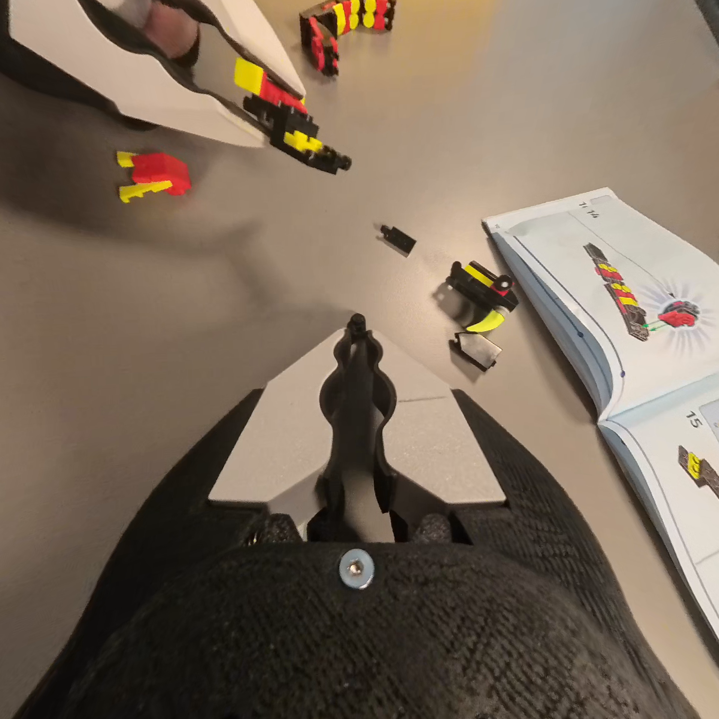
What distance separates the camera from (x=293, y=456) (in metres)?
0.074

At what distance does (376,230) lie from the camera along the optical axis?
177 mm

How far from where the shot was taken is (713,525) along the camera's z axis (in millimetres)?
141

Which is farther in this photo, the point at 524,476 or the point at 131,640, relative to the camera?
the point at 524,476

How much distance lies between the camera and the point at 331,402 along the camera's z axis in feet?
0.338

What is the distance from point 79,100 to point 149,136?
0.216ft

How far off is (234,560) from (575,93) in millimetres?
356

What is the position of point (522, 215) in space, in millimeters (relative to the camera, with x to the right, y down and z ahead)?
(103, -90, 190)

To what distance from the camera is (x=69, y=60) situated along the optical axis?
0.114 meters

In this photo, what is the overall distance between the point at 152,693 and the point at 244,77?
0.540 feet

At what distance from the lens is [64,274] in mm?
149

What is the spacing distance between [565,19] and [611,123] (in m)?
0.121

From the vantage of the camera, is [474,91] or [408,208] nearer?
[408,208]

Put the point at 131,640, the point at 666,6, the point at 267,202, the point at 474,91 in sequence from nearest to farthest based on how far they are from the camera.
the point at 131,640 → the point at 267,202 → the point at 474,91 → the point at 666,6

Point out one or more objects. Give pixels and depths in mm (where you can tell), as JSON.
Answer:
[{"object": "open instruction booklet", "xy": [622, 311], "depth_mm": 151}, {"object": "assembly", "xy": [299, 136], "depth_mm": 113}, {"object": "segmented chain", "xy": [346, 27]}, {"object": "small black plate", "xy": [397, 239], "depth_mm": 171}, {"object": "black tile", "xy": [476, 350], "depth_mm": 153}]

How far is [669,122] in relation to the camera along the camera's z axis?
237mm

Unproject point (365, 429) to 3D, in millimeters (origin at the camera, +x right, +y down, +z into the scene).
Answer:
(3, 33, 143)

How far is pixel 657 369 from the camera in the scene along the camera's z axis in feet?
0.487
